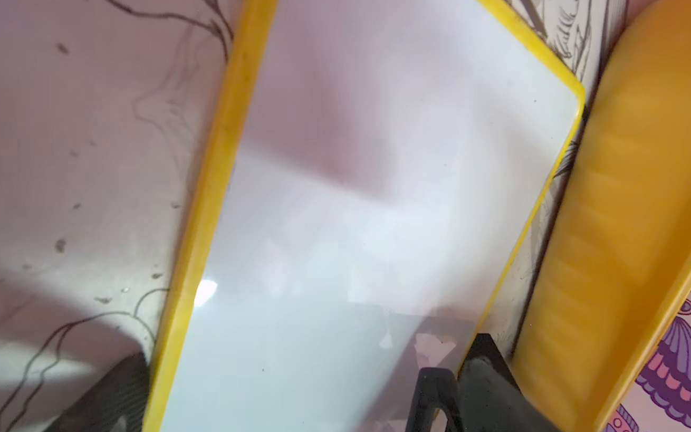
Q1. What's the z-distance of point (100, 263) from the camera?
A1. Its depth is about 7.4 cm.

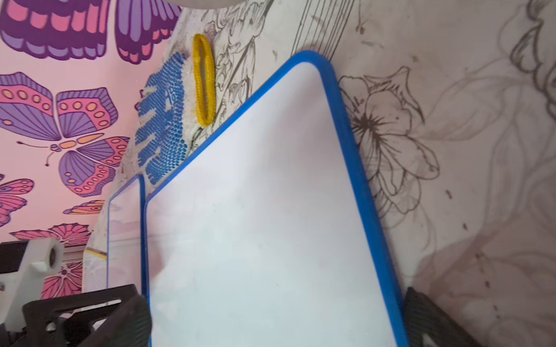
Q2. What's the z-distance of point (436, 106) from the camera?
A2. Its depth is about 9.7 cm.

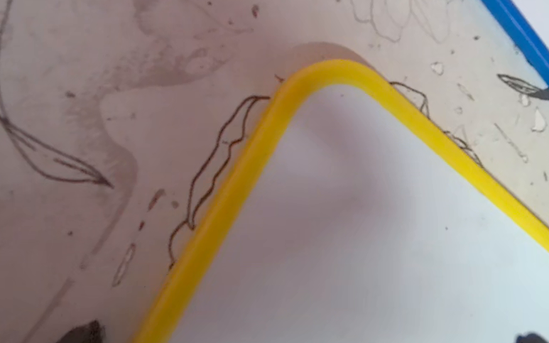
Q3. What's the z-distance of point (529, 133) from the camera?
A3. Its depth is about 14.4 cm.

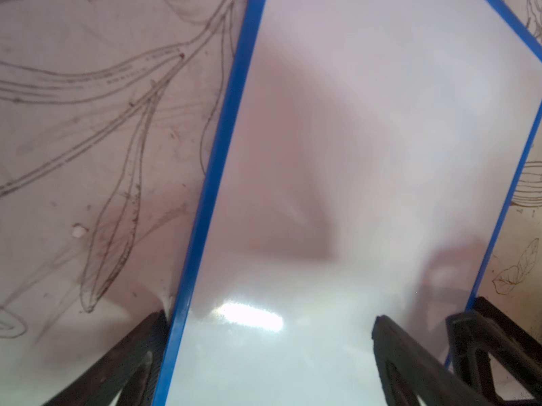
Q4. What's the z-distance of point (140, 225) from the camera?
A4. Its depth is about 8.6 cm.

